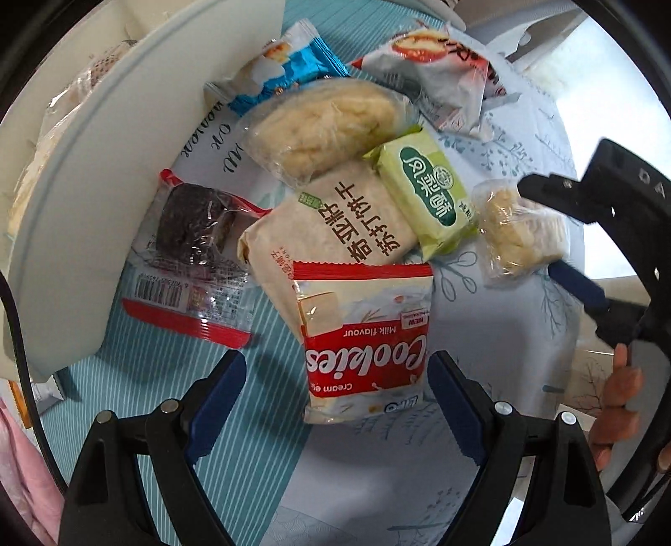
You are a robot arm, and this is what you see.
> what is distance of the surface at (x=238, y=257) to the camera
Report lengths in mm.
118 mm.
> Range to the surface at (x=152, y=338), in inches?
4.7 in.
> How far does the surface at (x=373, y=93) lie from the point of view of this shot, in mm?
103 mm.
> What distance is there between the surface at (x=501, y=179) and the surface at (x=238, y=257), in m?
0.193 m.
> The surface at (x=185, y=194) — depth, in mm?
110 mm.
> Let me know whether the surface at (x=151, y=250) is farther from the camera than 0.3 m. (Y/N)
N.
